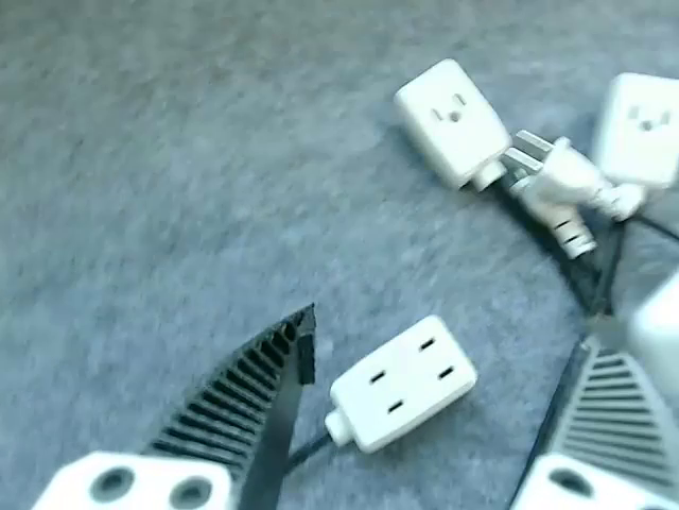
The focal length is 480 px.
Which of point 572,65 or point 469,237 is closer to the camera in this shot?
point 469,237

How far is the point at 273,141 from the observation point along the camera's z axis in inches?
9.95

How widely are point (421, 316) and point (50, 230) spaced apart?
0.658 feet

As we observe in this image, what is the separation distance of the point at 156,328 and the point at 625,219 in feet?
0.693

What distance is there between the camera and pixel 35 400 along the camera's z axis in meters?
0.220

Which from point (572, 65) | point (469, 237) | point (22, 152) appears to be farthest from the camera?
point (22, 152)

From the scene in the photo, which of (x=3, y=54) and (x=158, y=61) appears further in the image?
(x=3, y=54)

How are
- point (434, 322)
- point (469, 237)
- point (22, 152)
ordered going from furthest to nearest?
point (22, 152)
point (469, 237)
point (434, 322)

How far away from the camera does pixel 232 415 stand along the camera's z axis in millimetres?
90

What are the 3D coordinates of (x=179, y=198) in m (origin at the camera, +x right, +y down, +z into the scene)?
(-0.083, -0.030, 0.250)

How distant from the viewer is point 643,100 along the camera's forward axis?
20.1 centimetres

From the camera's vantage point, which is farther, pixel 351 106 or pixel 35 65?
pixel 35 65

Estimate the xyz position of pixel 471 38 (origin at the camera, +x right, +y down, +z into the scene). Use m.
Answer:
(0.070, -0.116, 0.256)

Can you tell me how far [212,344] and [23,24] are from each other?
28.6 cm

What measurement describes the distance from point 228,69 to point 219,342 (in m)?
0.161

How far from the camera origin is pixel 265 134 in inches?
10.06

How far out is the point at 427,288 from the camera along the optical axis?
20.7 cm

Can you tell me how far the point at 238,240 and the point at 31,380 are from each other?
115 mm

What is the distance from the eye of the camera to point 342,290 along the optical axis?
21.4cm

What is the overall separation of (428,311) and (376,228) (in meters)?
0.046

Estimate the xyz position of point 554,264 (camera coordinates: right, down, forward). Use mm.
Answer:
(90, 3, 201)

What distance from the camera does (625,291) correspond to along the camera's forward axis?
7.58 inches

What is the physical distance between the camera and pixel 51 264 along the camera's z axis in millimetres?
248
